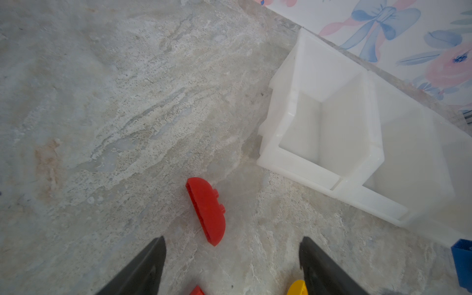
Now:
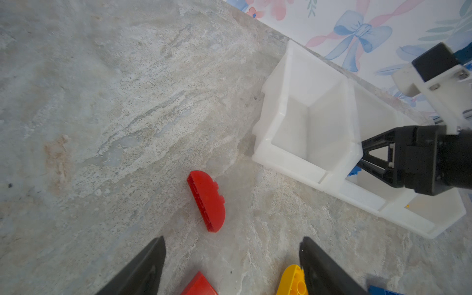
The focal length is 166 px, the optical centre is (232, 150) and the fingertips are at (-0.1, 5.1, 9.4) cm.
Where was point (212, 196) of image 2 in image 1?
[210, 206]
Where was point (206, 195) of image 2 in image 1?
[204, 204]
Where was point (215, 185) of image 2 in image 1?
[215, 193]
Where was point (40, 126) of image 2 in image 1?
[31, 129]
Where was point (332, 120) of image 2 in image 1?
[348, 119]
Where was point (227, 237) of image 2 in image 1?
[229, 248]
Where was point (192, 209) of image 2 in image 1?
[191, 218]
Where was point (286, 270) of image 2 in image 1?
[293, 285]
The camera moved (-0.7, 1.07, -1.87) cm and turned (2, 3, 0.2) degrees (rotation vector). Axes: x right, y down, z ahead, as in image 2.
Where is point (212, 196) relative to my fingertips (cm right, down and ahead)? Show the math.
In image 1: (210, 206)
Lens distortion: small
Corrected for the turn = (210, 206) rotated by (-2, -3, -0.2) degrees = (201, 213)
Disparity in y = 213 - 196 = 17 px
Pixels from centre = 213 - 150 = 63 px
Depth = (focal length * move down - pixels from centre * move ahead) / disparity = (166 * 1.07 - 63 * (-1.87)) / 17 = (177.62 - (-117.81)) / 17 = 295.43 / 17 = 17.4 cm
Right of the camera ≈ -2.1 cm
Down from the camera ≈ 4.5 cm
From the fingertips = (right, down, depth) - fingertips = (-2.1, 4.5, 17.4) - (-0.1, 5.1, 9.4) = (-2.0, -0.6, 8.0) cm
Would the fingertips close on that exact spot? no
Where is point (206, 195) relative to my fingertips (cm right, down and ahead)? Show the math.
In image 1: (204, 204)
Lens distortion: small
Corrected for the turn = (204, 204) rotated by (-2, -3, -0.2) degrees = (195, 211)
Disparity in y = 211 - 195 = 16 px
Pixels from centre = 211 - 150 = 61 px
Depth = (focal length * move down - pixels from centre * move ahead) / disparity = (166 * 1.07 - 61 * (-1.87)) / 16 = (177.62 - (-114.07)) / 16 = 291.69 / 16 = 18.2 cm
Right of the camera ≈ -2.8 cm
Down from the camera ≈ 4.5 cm
From the fingertips = (right, down, depth) - fingertips = (-2.8, 4.5, 18.2) - (-0.1, 5.1, 9.4) = (-2.7, -0.6, 8.8) cm
Would the fingertips close on that exact spot? no
